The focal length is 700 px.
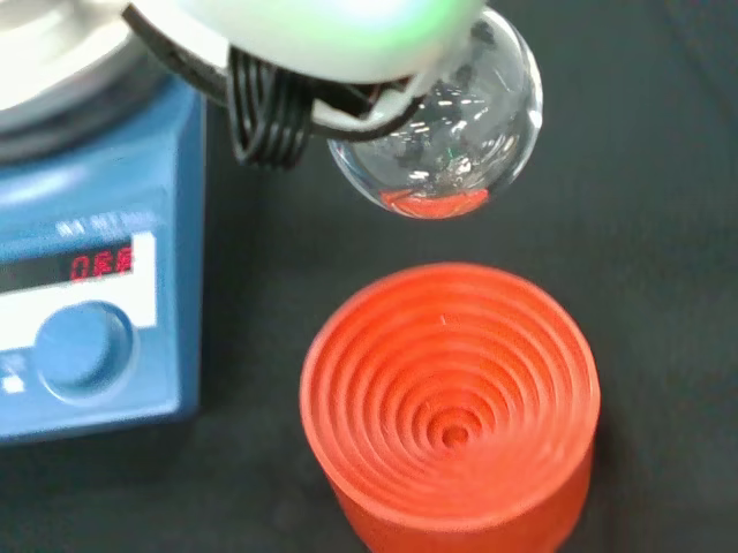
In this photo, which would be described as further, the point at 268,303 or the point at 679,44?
the point at 679,44

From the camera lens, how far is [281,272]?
33.9 cm

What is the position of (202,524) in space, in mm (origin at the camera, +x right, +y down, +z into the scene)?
(-63, 92, 262)

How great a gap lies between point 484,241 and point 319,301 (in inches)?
3.25

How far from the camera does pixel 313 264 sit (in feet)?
1.115

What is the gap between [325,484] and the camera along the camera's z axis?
26.6cm

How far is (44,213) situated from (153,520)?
0.460 ft

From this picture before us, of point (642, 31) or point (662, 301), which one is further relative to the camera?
point (642, 31)

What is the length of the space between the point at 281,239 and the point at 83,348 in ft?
0.386

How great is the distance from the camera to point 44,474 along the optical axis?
28.7 cm

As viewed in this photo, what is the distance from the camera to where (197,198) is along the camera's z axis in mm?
326

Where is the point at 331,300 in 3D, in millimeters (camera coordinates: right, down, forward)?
(-19, 10, 323)

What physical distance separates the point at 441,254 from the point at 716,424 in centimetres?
13.5

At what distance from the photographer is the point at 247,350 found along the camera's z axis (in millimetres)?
312

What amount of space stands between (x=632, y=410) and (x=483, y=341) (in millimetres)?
67

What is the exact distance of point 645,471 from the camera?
0.250 metres

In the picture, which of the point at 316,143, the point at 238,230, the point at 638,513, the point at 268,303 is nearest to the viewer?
the point at 638,513

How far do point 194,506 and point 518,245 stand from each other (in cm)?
17.9

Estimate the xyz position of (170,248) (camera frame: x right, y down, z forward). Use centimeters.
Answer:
(-8.3, -1.2, 29.1)

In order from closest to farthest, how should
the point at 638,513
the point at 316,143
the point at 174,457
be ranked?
the point at 638,513 < the point at 174,457 < the point at 316,143

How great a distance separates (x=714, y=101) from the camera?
36.5cm

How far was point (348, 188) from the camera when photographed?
1.219 feet
